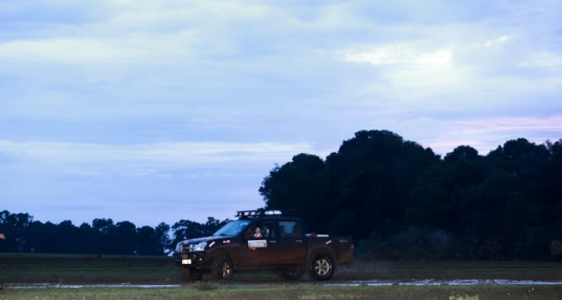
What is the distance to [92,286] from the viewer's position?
72.7ft

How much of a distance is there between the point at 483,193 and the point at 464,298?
47856 millimetres

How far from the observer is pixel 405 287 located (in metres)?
20.5

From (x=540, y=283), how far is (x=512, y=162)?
2202 inches

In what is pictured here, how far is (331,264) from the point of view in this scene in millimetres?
27359

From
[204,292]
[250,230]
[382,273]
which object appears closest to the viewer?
[204,292]

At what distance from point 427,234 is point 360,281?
36563mm

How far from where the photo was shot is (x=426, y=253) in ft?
186

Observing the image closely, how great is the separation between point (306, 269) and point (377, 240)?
128ft

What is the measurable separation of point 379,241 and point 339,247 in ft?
115

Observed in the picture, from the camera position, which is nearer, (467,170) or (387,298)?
(387,298)

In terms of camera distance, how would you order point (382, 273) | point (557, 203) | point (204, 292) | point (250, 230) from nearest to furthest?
point (204, 292), point (250, 230), point (382, 273), point (557, 203)

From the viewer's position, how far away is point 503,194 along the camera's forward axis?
213 ft

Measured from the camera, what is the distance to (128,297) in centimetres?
1748

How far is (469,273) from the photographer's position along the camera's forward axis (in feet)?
101

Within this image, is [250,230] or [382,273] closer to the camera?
[250,230]

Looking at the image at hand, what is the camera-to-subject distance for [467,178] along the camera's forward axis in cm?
7119

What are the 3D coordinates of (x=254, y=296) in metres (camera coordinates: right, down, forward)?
(-0.55, 3.05, 18.58)

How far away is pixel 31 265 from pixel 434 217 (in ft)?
120

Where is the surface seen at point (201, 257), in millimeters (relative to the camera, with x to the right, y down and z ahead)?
(-2254, 3038, 25188)

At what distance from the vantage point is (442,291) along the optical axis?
771 inches

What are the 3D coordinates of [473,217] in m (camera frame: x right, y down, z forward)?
(14.28, 5.02, 66.00)
